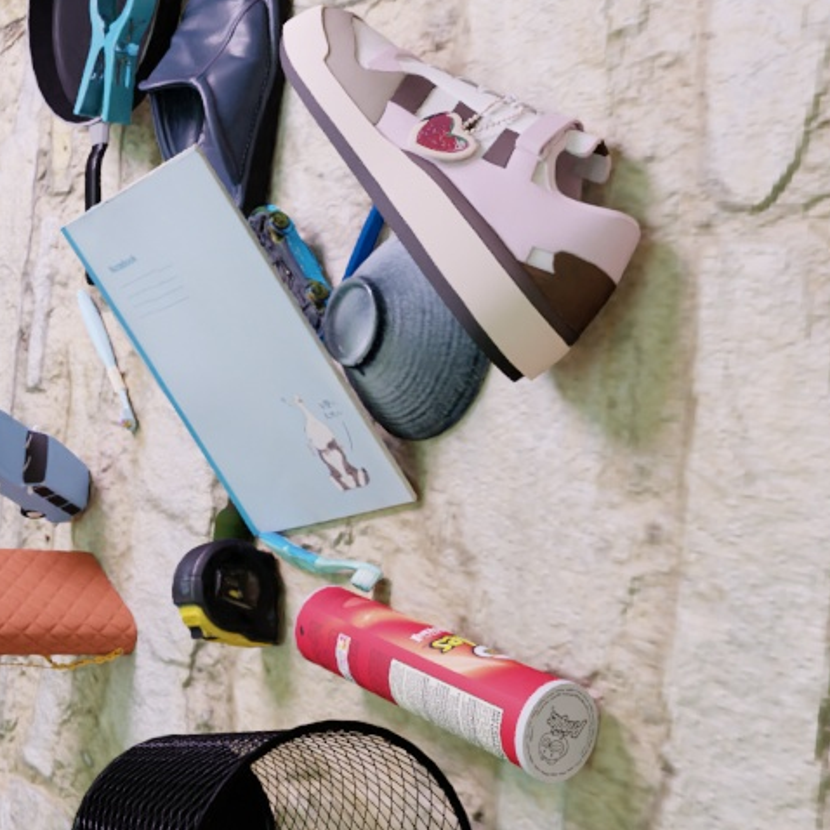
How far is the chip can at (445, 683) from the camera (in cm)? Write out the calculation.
Edges: (300, 604), (592, 750)
True size across the view: about 18.4 cm
Size in the image = sqrt((592 - 300)^2 + (750 - 604)^2) = 326 px
Focal length: about 1590 px
Depth = focal length * true size / size in the image = 1590 * 18.4 / 326 = 89.7 cm
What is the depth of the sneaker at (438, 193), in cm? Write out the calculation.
Edges: (305, 10), (564, 355)
True size across the view: about 24.5 cm
Size in the image = sqrt((564 - 305)^2 + (355 - 10)^2) = 431 px
Depth = focal length * true size / size in the image = 1590 * 24.5 / 431 = 90.4 cm
